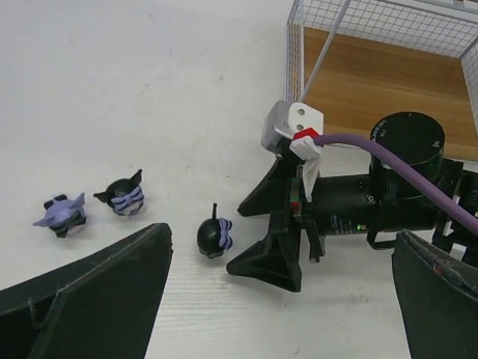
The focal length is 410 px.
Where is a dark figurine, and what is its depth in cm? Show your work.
Pixel: (215, 241)
Endpoints: (203, 255), (226, 219)
Apparent size = sqrt((226 - 203)^2 + (255 - 219)^2) = 43 px
Actual size ≈ 4.2 cm
Depth = focal length * actual size / apparent size = 410 * 4.2 / 43 = 40.0 cm
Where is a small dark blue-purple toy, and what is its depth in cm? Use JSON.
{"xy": [64, 216], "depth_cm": 38.9}
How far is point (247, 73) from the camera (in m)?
0.56
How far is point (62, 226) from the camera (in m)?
0.39
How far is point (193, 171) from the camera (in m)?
0.48
